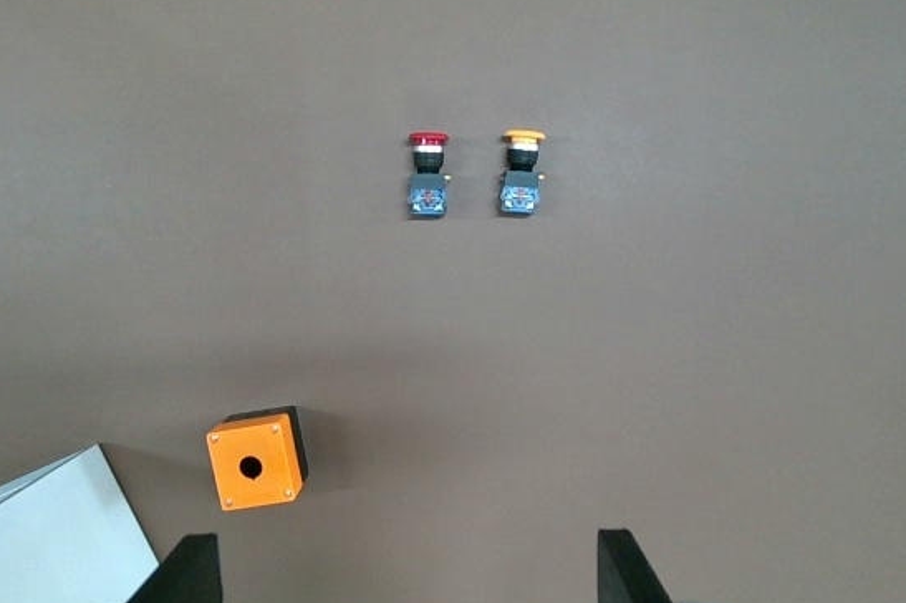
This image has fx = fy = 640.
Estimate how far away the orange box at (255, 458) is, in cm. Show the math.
Physical size ~ 8.4 cm
Endpoints: (213, 467), (303, 450)
Apparent size = sqrt((303 - 213)**2 + (467 - 450)**2) = 92 px
Depth = focal length * physical size / apparent size = 640 * 8.4 / 92 = 58.4 cm
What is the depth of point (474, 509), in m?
0.665
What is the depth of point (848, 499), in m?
0.662
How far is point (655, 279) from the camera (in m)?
0.637
